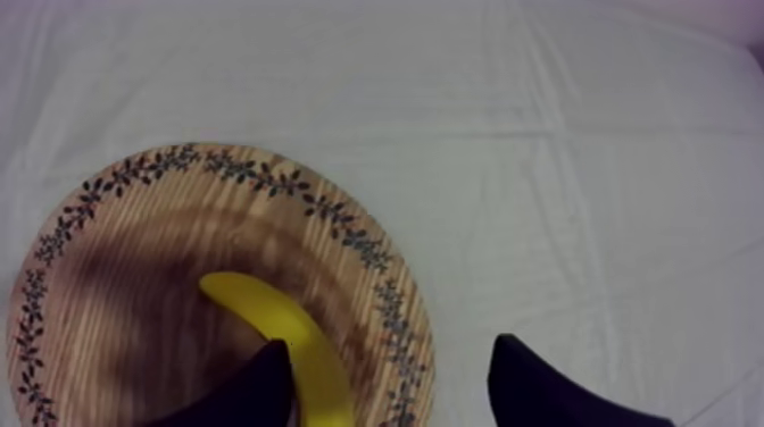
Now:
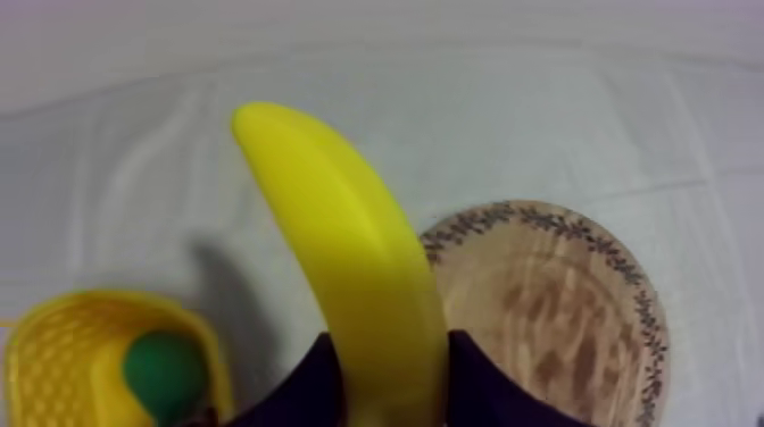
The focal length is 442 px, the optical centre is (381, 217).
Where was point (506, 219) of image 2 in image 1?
[183, 166]
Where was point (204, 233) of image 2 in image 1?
out of view
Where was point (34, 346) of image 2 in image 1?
out of view
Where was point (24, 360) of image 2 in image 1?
out of view
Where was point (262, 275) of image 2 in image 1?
out of view
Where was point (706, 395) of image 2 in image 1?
out of view
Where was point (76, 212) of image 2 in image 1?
out of view
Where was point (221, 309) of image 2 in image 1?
out of view
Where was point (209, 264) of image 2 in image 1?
out of view
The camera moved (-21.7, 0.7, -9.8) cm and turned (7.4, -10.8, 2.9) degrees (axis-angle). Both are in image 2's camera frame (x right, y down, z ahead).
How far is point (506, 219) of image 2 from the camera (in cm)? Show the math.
In image 1: (183, 166)
Lens distortion: too large to triangulate
Estimated depth ≈ 43.5 cm
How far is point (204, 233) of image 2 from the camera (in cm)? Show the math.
In image 1: out of view, so can't triangulate
Estimated depth ≈ 41.6 cm
